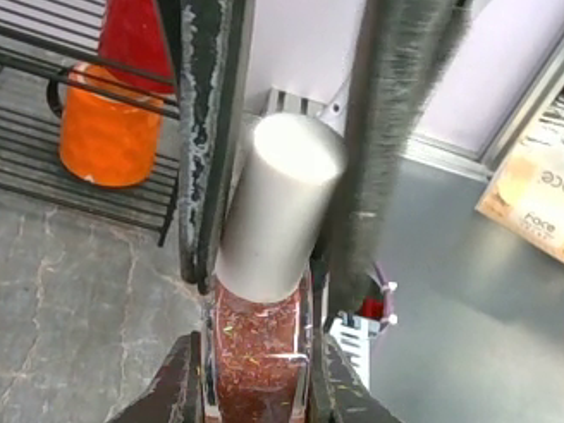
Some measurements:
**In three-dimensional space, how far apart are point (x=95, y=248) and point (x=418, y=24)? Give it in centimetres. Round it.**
Point (x=95, y=248) and point (x=418, y=24) are 52 centimetres apart.

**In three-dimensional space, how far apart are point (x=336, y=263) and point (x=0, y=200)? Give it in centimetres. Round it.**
Point (x=336, y=263) and point (x=0, y=200) are 54 centimetres apart.

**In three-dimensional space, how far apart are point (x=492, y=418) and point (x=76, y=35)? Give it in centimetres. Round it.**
Point (x=492, y=418) and point (x=76, y=35) are 59 centimetres apart.

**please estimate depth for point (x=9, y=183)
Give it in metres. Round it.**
From where the picture was taken, point (x=9, y=183) is about 0.60 metres away.

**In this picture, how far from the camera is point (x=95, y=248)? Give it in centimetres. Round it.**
Measured from the camera, point (x=95, y=248) is 58 centimetres away.

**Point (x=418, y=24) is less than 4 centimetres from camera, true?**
No

